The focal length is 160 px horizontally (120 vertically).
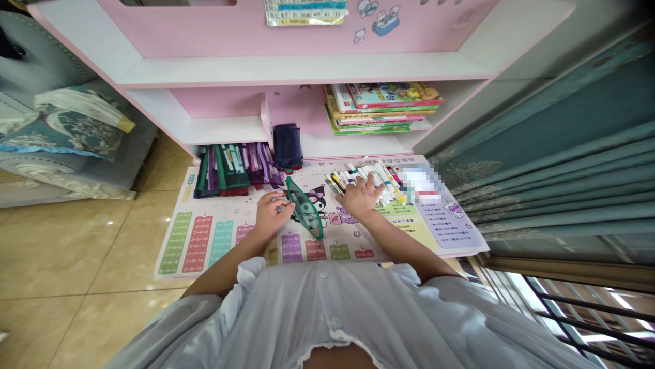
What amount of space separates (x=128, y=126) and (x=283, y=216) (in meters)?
1.273

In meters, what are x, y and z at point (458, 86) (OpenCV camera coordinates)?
(0.295, -0.302, 0.439)

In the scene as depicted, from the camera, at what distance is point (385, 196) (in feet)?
1.590

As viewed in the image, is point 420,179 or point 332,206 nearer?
point 332,206

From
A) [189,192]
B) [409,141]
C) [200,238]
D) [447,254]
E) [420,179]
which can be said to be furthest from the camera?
[409,141]

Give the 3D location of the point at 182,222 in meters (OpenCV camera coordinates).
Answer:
(-0.388, 0.135, 0.361)

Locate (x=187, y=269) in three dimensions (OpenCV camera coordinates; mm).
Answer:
(-321, 261, 313)

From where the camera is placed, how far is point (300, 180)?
0.503 m

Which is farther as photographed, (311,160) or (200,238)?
(311,160)

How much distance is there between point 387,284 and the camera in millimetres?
229

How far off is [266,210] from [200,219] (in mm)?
219

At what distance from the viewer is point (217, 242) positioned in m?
0.358

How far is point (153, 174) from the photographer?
989 mm

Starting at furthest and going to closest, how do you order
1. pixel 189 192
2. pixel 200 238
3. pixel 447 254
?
pixel 447 254 → pixel 189 192 → pixel 200 238

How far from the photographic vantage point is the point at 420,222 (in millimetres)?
506

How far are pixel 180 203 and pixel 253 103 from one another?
0.452m

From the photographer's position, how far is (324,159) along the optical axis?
56.6cm

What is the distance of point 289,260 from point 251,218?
16.6 centimetres

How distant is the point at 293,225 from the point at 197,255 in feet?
0.814

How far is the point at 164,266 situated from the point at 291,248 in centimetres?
29.8

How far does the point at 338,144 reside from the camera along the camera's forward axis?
624 mm

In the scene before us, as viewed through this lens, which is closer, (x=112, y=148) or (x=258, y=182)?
(x=258, y=182)

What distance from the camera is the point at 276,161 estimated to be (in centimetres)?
45.6
